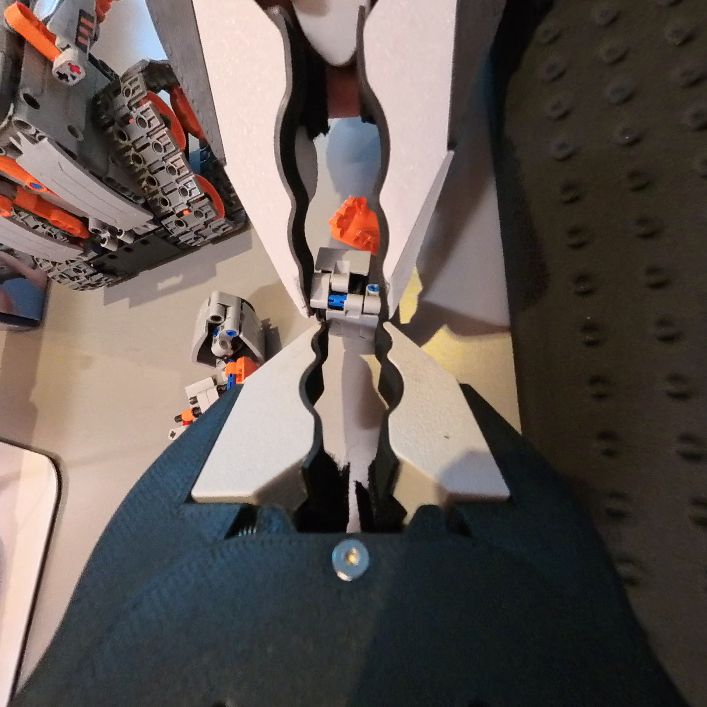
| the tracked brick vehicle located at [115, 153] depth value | 17 cm |
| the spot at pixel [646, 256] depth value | 12 cm |
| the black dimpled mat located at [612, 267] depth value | 12 cm |
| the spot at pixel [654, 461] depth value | 11 cm |
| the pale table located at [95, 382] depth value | 25 cm |
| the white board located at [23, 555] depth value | 24 cm |
